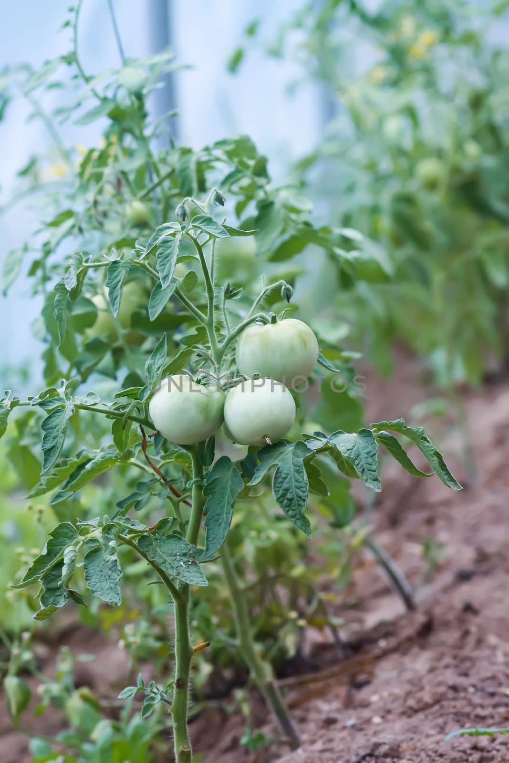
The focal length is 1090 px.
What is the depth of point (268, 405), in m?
0.784
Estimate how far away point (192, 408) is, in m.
0.796
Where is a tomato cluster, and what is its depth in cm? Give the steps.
Pixel: (246, 398)
Edge pixels: (164, 435), (316, 346)
Span in the image = √((316 - 164)² + (435 - 346)²) = 176 px
Real span ≈ 13.1 cm
Distance from the camera = focal length × real span / span in the image = 1090 × 13.1 / 176 = 81.1 cm
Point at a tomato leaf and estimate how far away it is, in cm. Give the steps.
Pixel: (220, 503)
Edge pixels: (210, 558), (227, 456)
Span in the image = √((227 - 210)² + (558 - 456)²) = 103 px
Real span ≈ 7.6 cm
Distance from the camera = focal length × real span / span in the image = 1090 × 7.6 / 103 = 80.4 cm
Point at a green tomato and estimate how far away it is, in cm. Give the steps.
Pixel: (278, 351)
Edge pixels: (235, 353), (317, 349)
Span in the image = √((317 - 235)² + (353 - 349)²) = 82 px
Real span ≈ 6.2 cm
Distance from the camera = focal length × real span / span in the image = 1090 × 6.2 / 82 = 82.4 cm
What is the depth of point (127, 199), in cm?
103.6
